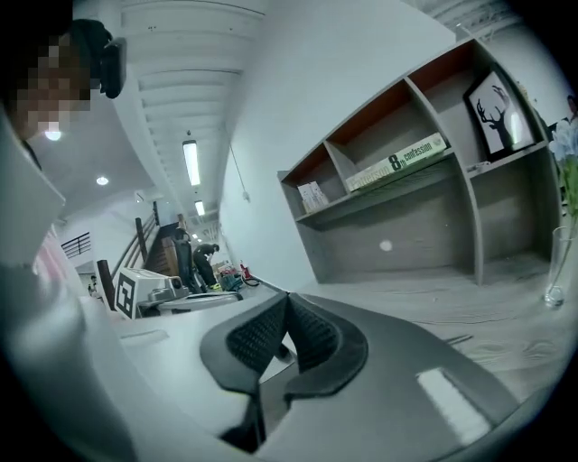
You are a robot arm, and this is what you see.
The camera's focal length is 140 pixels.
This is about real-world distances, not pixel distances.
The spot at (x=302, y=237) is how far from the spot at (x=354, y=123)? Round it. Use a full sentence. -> The spot at (x=302, y=237) lies at a distance from the spot at (x=354, y=123) of about 0.5 m.
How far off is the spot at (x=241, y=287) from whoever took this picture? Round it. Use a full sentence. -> The camera is separated from the spot at (x=241, y=287) by 2.4 m.
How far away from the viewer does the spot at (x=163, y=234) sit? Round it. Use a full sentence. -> From the viewpoint of this photo, the spot at (x=163, y=234) is 3.6 m away.
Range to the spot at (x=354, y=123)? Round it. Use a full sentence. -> The distance from the camera to the spot at (x=354, y=123) is 0.3 m.
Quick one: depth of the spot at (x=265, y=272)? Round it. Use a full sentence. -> The range from the camera to the spot at (x=265, y=272) is 1.9 m.
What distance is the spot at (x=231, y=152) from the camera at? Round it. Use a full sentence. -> The camera sees the spot at (x=231, y=152) at a depth of 1.7 m.
